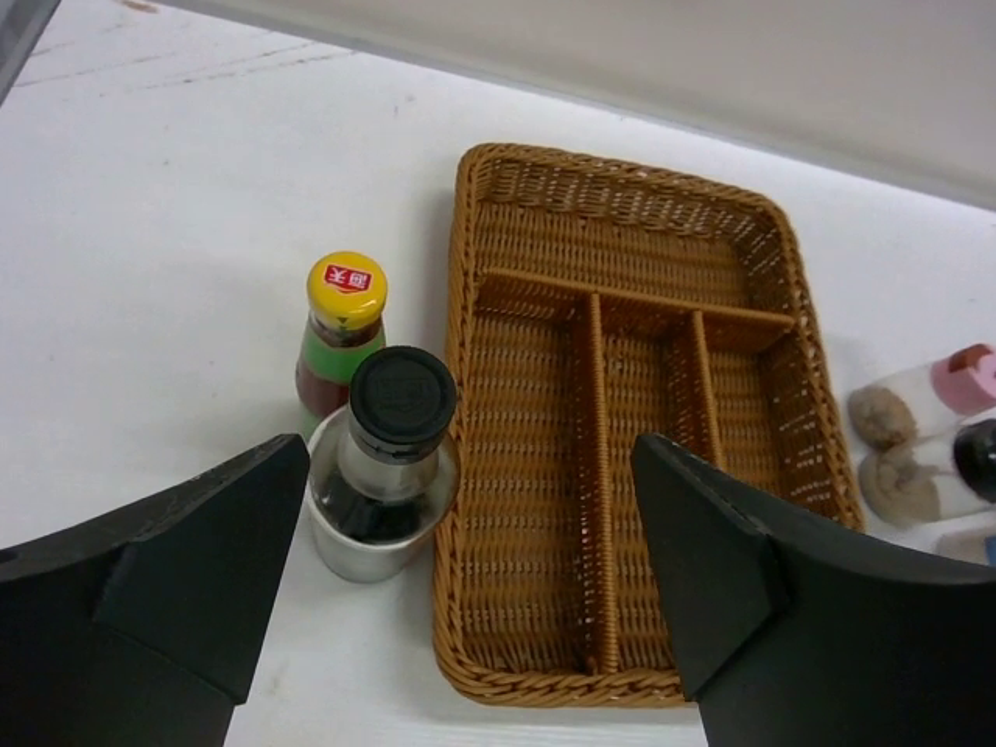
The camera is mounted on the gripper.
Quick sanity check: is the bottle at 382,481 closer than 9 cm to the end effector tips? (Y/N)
Y.

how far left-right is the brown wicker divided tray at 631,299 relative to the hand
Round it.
Right by 11 cm.

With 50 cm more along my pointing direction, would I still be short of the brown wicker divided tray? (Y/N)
N.

